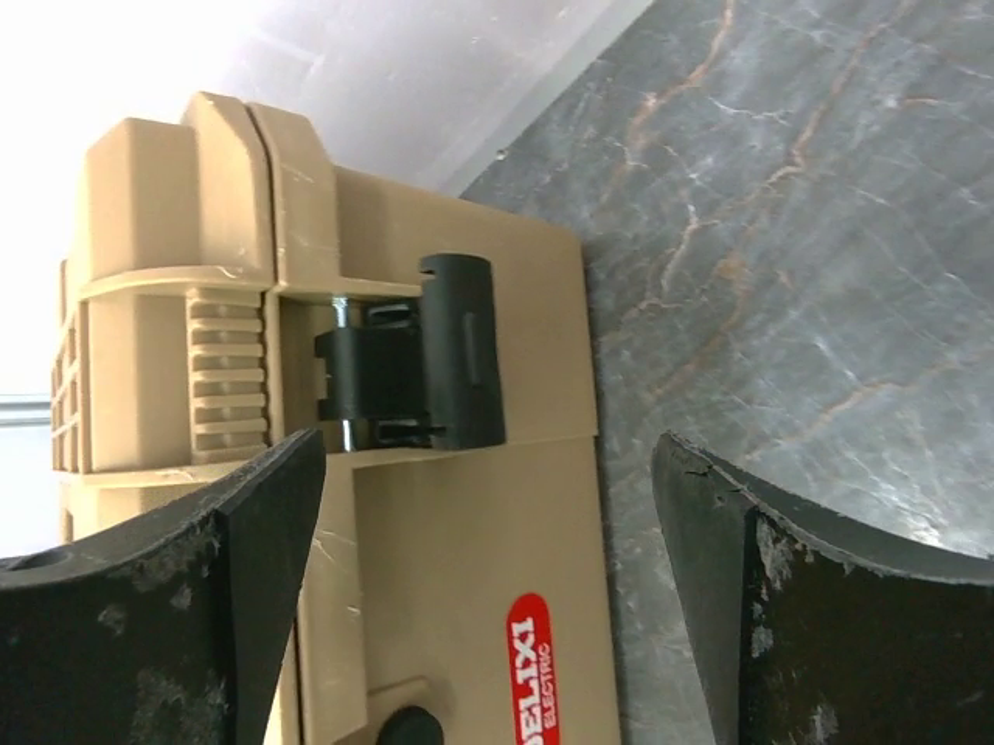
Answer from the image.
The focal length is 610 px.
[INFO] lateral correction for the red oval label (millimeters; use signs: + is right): 18
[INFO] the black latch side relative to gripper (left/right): left
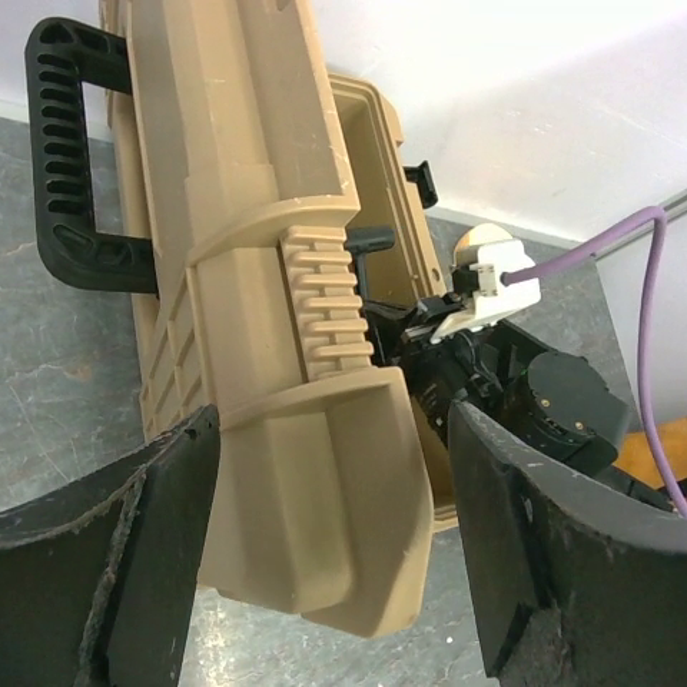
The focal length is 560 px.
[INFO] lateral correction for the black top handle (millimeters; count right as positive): -130
